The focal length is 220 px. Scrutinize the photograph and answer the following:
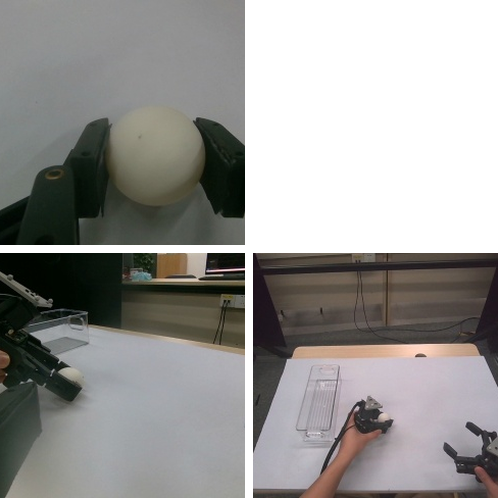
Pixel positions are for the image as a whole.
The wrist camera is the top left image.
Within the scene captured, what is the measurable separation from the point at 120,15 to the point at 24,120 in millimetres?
112

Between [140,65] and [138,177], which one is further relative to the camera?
[140,65]

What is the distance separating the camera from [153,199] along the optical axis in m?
0.07

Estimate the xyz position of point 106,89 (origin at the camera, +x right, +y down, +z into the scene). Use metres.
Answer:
(-0.009, -0.020, 0.135)

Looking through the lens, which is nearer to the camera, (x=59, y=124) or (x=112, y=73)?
(x=59, y=124)

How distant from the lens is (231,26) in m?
0.18

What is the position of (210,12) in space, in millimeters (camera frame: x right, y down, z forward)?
(76, -95, 188)

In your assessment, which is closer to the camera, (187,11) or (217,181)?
(217,181)

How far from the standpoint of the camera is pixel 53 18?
0.542ft

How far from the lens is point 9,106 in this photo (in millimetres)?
123

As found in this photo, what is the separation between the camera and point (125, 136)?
0.223 feet

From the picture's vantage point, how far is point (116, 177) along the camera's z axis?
0.07 m

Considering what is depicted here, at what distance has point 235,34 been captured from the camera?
0.17 m

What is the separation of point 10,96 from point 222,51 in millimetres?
147

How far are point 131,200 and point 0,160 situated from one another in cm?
6.5

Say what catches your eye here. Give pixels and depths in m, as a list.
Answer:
- small round cream-white ball (154, 154): 0.063 m

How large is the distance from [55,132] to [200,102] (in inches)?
3.44

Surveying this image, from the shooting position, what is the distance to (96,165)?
0.07 meters
